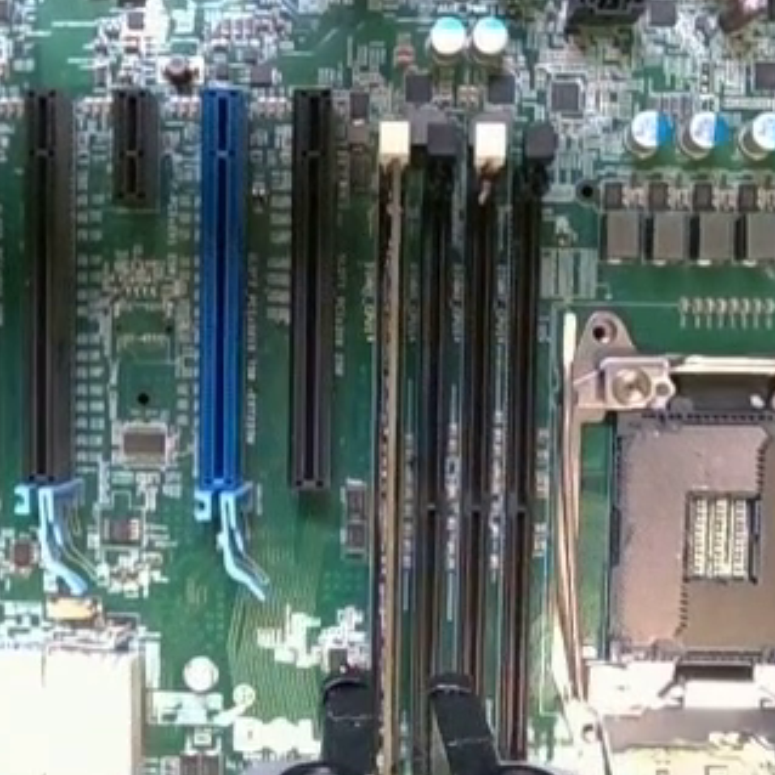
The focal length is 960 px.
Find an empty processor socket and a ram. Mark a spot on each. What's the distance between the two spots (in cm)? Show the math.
Empty processor socket: pixel (725, 530), depth ≈ 22.0 cm
Ram: pixel (392, 448), depth ≈ 22.1 cm
Offset in the image plane ≈ 7.9 cm
Depth offset = 22.1 − 22.0 = 0.1 cm
Straight-line distance = √(offset in the image plane² + depth offset²) = √(7.9² + 0.1²) = 7.9 cm
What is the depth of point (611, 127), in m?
0.218
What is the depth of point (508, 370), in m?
0.220
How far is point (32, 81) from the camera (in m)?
0.223
